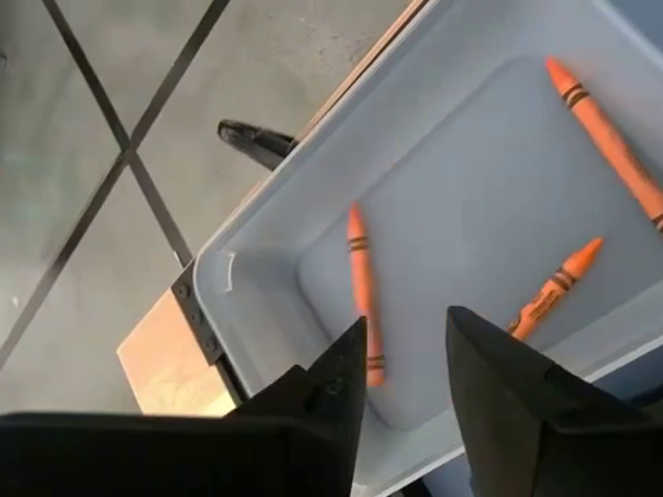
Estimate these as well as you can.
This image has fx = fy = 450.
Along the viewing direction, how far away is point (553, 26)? 18.7cm
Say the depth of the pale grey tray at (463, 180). 20.8cm
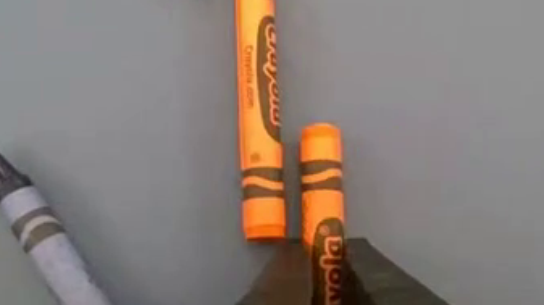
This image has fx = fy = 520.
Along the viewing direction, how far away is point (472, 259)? 9.4cm
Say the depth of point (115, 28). 10.0cm
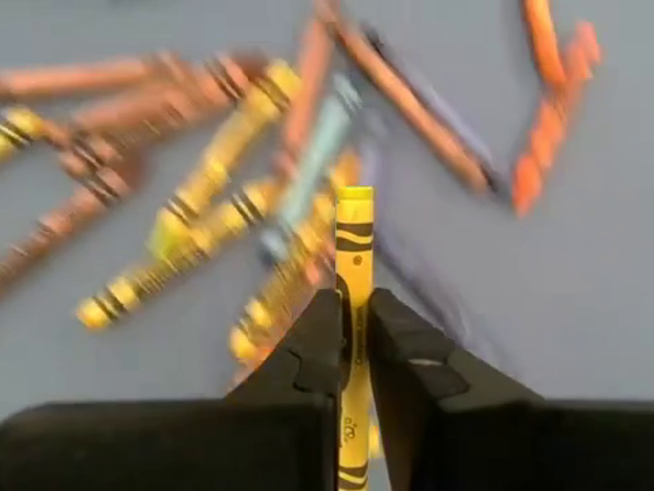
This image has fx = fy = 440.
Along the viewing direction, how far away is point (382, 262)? 18.0cm
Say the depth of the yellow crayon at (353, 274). 10.3cm
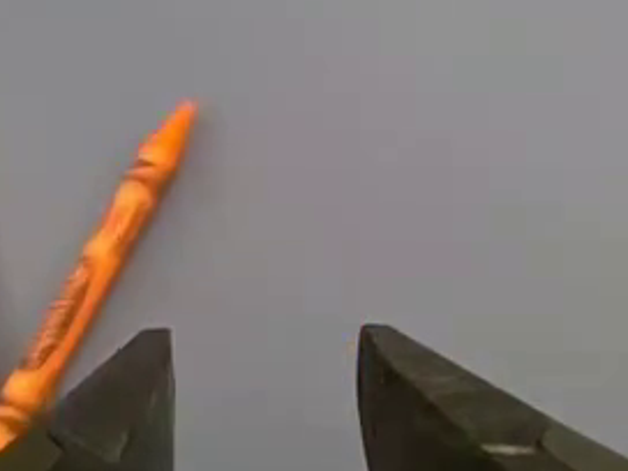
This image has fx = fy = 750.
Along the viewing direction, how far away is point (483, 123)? 18.6cm
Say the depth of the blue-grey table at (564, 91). 19.1cm
